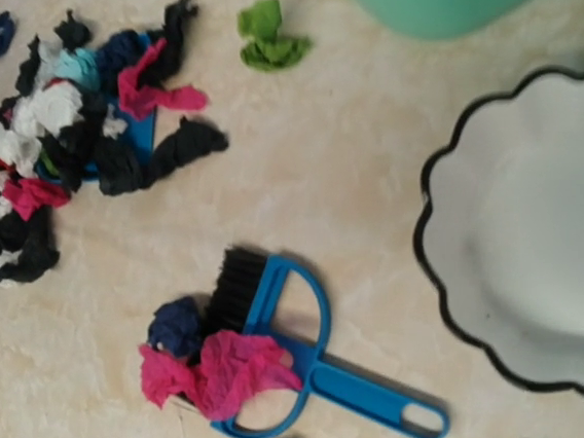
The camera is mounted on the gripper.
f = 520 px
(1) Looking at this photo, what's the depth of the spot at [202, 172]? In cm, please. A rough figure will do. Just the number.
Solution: 35
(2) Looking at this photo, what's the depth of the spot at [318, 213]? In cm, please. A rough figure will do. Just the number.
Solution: 30
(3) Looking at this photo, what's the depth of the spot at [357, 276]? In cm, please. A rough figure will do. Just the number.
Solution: 28
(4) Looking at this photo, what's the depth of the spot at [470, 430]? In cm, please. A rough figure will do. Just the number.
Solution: 23
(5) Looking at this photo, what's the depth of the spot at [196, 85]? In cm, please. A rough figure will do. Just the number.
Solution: 38
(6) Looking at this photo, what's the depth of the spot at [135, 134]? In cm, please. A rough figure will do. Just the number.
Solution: 39
